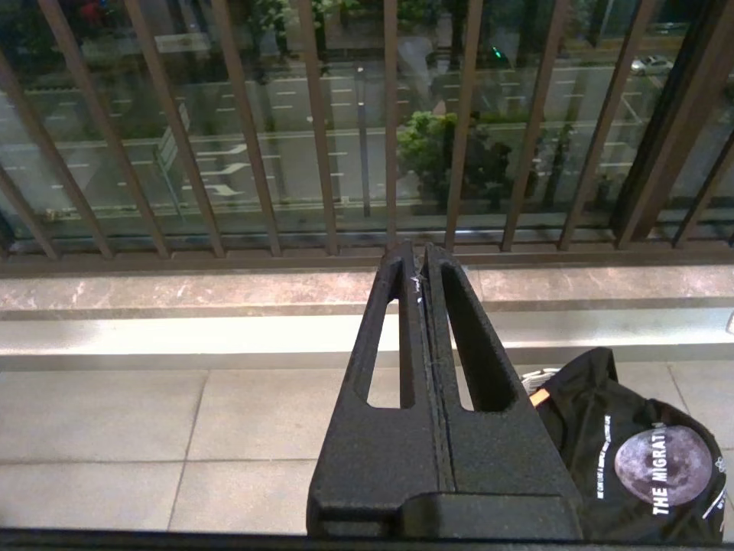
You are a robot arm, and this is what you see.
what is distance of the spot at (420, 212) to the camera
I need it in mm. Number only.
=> 1046
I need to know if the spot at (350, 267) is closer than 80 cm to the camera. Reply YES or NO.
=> NO
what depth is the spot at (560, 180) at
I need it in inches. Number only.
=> 39.0
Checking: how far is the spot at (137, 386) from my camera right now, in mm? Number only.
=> 1255
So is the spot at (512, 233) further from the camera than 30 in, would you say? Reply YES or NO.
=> YES
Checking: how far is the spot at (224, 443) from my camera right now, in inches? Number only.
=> 45.3
